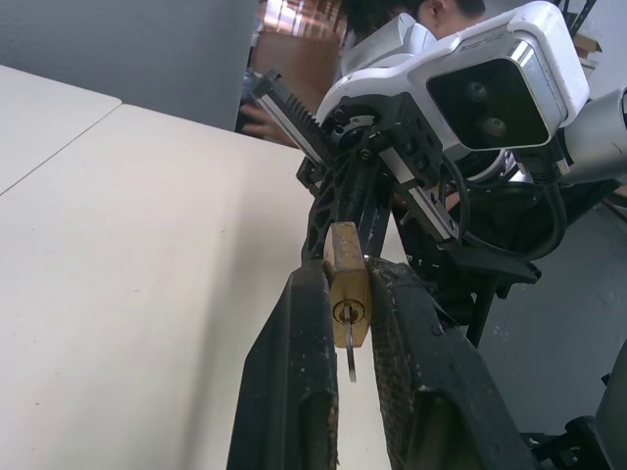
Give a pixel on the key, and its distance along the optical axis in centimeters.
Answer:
[350, 346], 9.9 centimeters

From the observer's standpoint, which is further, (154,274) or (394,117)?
(154,274)

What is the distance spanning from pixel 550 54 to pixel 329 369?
0.14 meters

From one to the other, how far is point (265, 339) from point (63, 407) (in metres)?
0.18

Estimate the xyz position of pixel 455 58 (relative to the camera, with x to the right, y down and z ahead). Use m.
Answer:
(0.053, -0.067, 0.144)

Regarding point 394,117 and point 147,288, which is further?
point 147,288

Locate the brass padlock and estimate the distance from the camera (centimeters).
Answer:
(346, 284), 9.5 centimeters

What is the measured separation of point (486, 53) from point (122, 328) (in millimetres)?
240

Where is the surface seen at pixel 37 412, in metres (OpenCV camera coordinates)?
(-0.135, 0.086, 0.188)

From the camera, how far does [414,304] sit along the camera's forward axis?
73mm

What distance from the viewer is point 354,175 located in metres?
0.15

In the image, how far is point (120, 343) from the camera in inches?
9.06

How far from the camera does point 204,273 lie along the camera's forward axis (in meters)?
0.30

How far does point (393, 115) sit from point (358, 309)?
91 mm

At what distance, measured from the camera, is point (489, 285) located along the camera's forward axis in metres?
0.88

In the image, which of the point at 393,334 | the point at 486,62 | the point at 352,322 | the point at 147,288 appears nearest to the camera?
the point at 393,334

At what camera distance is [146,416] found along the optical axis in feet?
0.67

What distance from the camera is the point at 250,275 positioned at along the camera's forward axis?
314 mm

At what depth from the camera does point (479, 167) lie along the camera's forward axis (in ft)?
0.98
